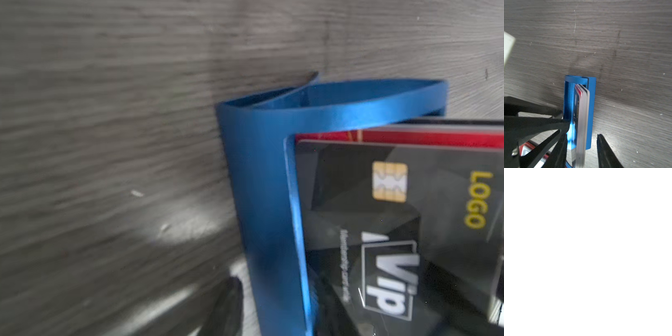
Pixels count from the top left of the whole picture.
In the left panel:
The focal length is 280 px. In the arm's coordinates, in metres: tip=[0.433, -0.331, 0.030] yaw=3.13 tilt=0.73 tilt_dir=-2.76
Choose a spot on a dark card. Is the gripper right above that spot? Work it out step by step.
Dark card: pixel (404, 227)
Going straight down, the gripper lands at: (269, 299)
Offset right in the picture: about 0.022 m
Offset up in the picture: about 0.031 m
Picture right, in the arm's axes = (cos(yaw), sin(yaw)) = (cos(3.13), sin(3.13)) = (-1.000, 0.012)
Picture up, in the arm's axes = (-sin(yaw), cos(yaw)) = (-0.012, -1.000)
Move = offset right * picture right + offset up * picture up = 0.022 * (-1.000, 0.012) + 0.031 * (-0.012, -1.000) = (-0.022, -0.031) m
New position = tip + move = (0.433, -0.331) + (-0.022, -0.031) = (0.411, -0.362) m
Length of the move = sqrt((-0.022)^2 + (-0.031)^2) = 0.038 m
Lined up (within 0.02 m)? 0.038 >= 0.02, so no
